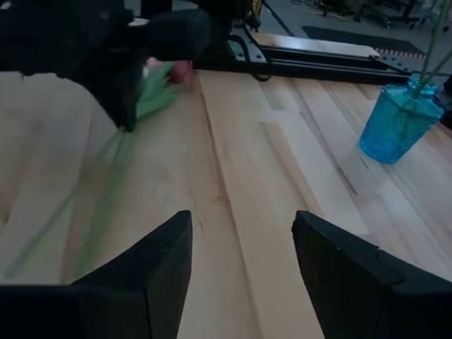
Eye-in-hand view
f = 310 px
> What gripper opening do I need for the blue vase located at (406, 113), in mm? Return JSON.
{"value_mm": 65}
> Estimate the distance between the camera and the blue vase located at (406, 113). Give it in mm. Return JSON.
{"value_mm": 337}
